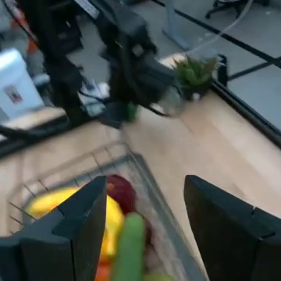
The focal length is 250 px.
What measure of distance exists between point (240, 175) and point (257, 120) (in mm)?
141

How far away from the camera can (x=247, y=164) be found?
49.5 cm

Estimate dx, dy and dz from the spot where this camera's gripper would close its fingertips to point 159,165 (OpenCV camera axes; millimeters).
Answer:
(37, 33, 433)

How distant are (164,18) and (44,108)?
307.4 centimetres

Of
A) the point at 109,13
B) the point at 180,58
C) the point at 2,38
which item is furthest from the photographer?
the point at 2,38

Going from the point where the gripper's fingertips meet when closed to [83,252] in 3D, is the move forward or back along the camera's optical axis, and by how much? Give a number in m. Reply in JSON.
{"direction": "back", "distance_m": 0.044}

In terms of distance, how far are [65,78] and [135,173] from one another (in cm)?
28.3

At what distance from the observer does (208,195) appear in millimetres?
85

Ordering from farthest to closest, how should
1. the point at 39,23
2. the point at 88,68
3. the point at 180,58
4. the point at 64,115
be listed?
the point at 88,68, the point at 180,58, the point at 64,115, the point at 39,23

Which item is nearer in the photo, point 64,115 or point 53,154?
point 53,154

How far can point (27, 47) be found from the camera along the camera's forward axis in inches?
99.92

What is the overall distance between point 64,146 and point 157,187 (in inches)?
11.71

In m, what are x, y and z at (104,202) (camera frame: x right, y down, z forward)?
(-0.014, 0.023, 0.094)

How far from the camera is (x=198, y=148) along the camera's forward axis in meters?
0.550

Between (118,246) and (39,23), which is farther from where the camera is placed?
(39,23)

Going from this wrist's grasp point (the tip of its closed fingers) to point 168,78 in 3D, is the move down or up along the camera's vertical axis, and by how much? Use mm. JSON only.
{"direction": "up", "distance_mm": 131}

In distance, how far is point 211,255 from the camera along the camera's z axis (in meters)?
0.083

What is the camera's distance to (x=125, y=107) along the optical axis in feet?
1.896

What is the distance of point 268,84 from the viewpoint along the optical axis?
1.956m

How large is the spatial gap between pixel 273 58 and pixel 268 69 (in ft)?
0.602

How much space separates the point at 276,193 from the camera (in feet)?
1.444

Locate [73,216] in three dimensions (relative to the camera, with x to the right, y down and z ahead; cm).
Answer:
(-1.8, 2.0, 6.6)

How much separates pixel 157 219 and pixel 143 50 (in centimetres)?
30.6

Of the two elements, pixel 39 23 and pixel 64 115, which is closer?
pixel 39 23

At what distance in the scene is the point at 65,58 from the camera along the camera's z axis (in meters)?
0.589

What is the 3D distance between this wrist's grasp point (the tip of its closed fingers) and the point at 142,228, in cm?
25.2

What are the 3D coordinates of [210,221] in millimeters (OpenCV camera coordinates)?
(22, 26, 83)
